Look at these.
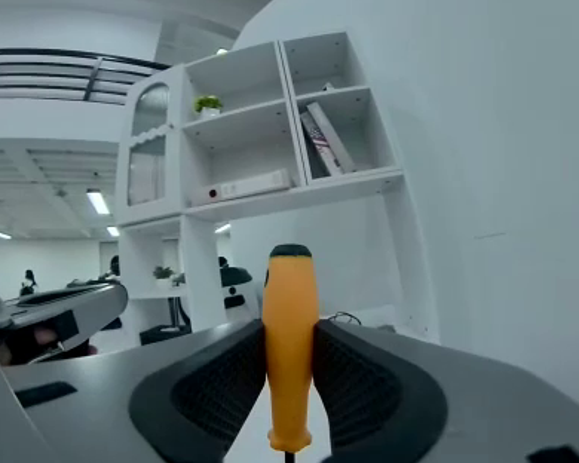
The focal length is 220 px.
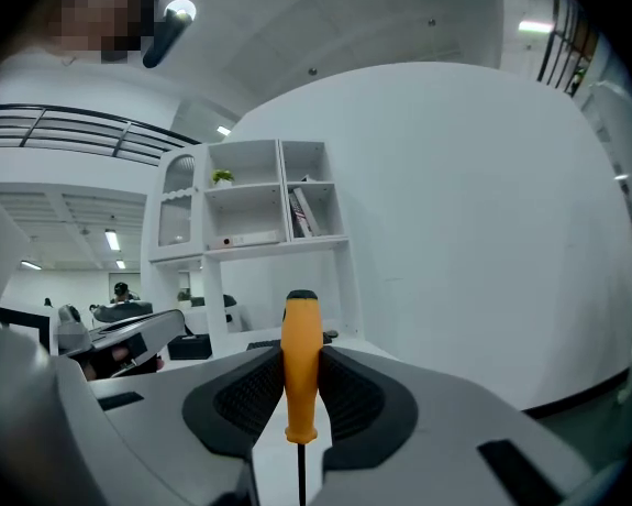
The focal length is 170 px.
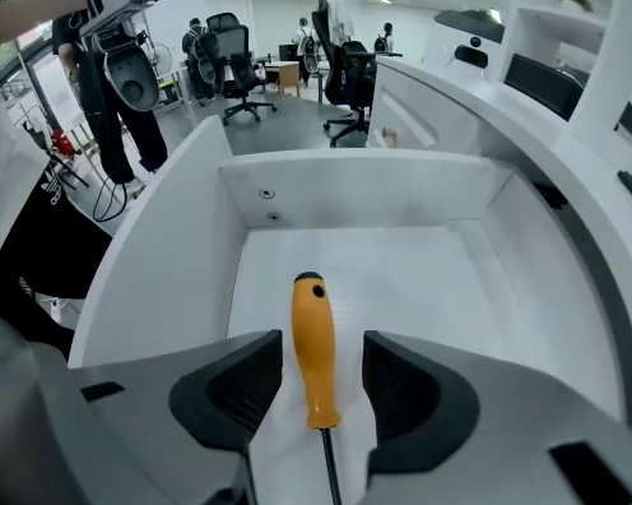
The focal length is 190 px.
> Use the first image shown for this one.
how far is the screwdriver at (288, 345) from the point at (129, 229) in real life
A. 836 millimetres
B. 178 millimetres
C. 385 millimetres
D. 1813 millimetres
A. 836 millimetres
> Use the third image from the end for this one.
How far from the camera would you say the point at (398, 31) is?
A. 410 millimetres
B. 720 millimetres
B. 720 millimetres
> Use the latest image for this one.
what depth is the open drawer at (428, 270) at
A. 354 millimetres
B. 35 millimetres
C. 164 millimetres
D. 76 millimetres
C. 164 millimetres
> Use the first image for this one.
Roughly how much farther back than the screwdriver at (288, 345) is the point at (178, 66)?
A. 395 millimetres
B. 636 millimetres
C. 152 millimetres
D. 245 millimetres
B. 636 millimetres
